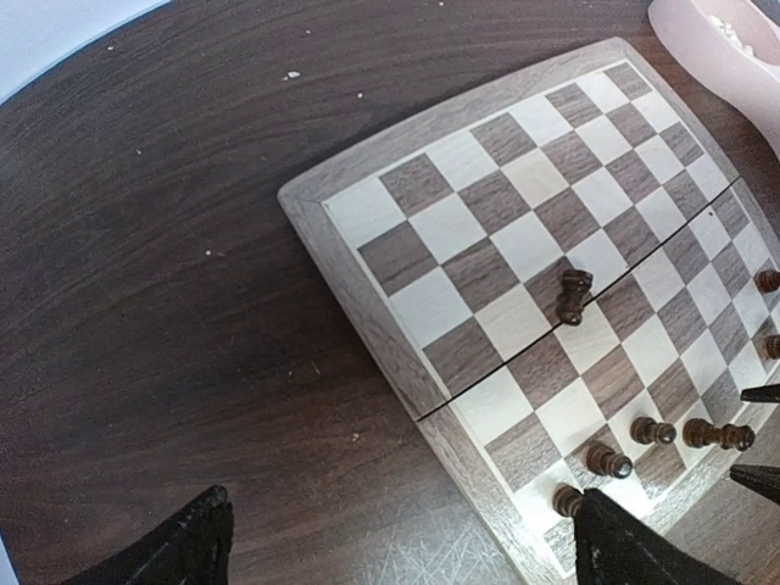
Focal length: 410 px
Specify the displacement of the fingertips to the board near 443,228, resolved along the gripper's left-right, up-down and forward-back axes. Tell me briefly.
=> 0.7 in right, 1.4 in up and 5.7 in forward, gripper frame.
